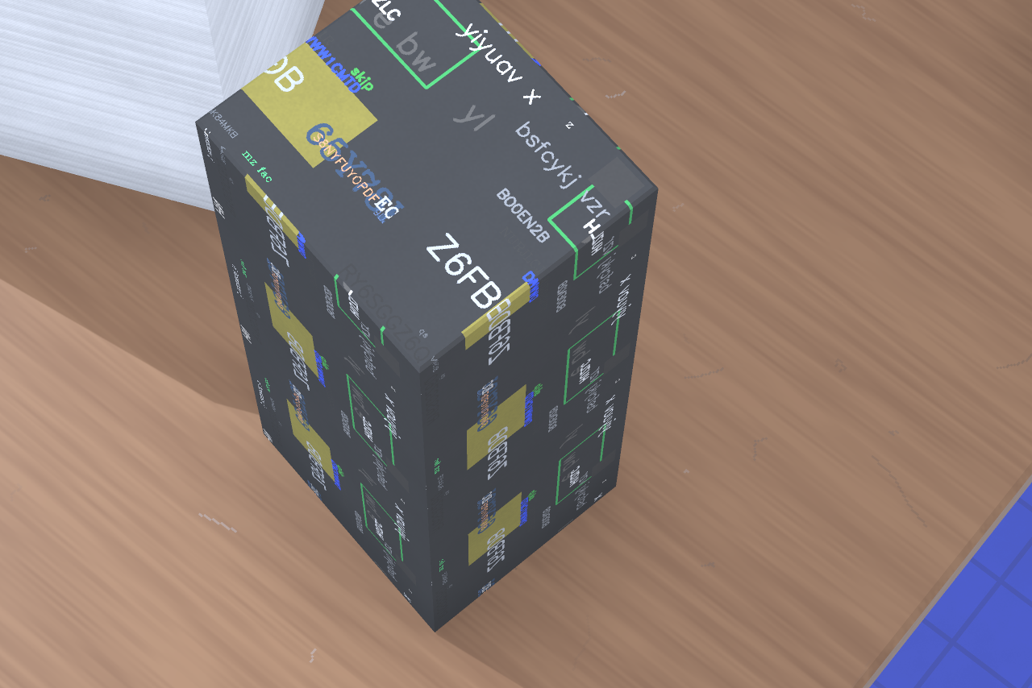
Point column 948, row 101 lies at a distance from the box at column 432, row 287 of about 28.3 cm.
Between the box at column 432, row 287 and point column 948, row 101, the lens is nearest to the box at column 432, row 287.
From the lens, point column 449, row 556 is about 67.9 cm away.
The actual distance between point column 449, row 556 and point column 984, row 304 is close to 18.7 cm.
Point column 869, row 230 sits 77.7 cm from the camera.
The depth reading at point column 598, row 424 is 68.1 cm.
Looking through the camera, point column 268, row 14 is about 73.3 cm away.
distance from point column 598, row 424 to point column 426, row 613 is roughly 8.0 cm
